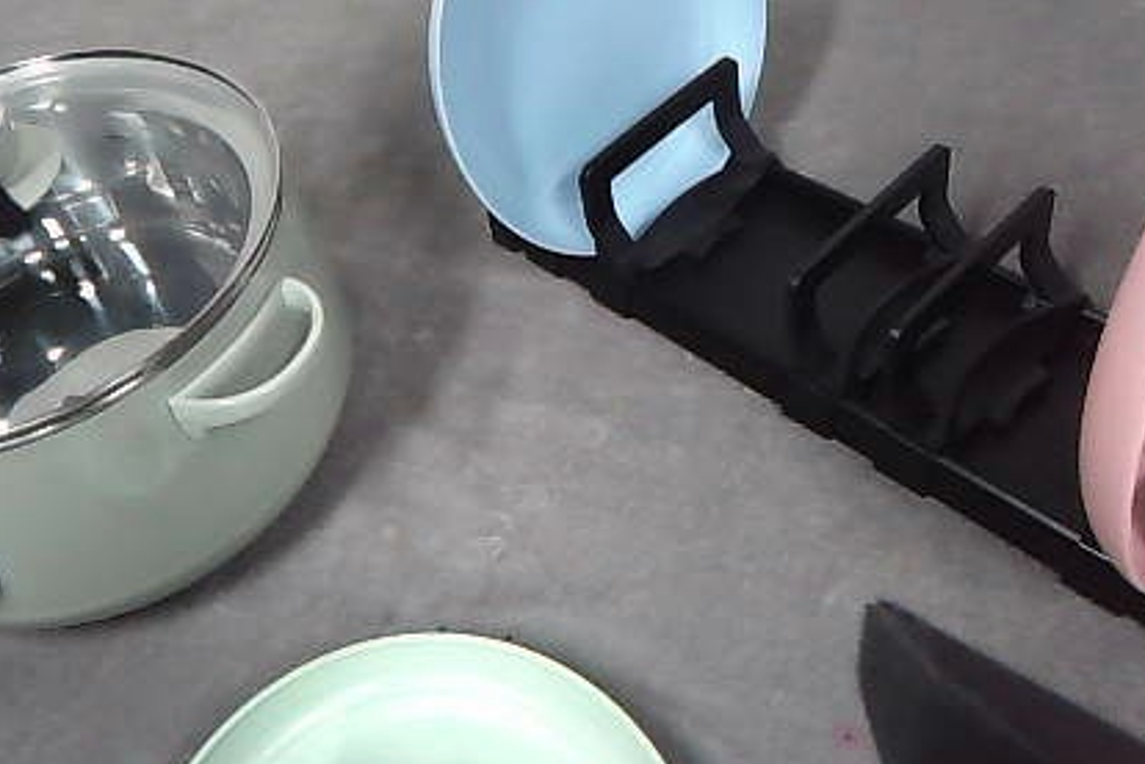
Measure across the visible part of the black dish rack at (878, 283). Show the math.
Physical size: about 13.0 cm
Opposite edges: (879, 467), (1047, 190)
Size in the image = sqrt((1047 - 879)^2 + (467 - 190)^2) = 324 px
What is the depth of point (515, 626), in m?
0.511
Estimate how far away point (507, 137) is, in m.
0.586
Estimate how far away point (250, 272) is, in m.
0.485
